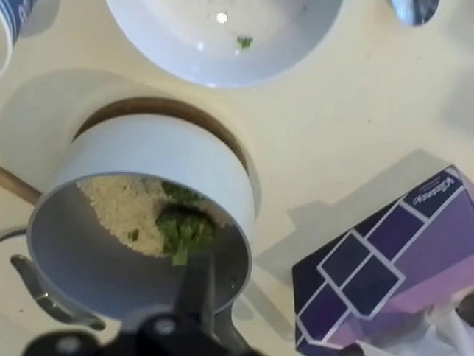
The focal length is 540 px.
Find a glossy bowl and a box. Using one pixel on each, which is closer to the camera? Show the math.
Glossy bowl: pixel (224, 9), depth ~ 44.0 cm
Box: pixel (423, 254), depth ~ 50.7 cm
Depths: 44.0 < 50.7
Closer: glossy bowl
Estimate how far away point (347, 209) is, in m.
0.602
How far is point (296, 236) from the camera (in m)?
0.630
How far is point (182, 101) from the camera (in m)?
0.514
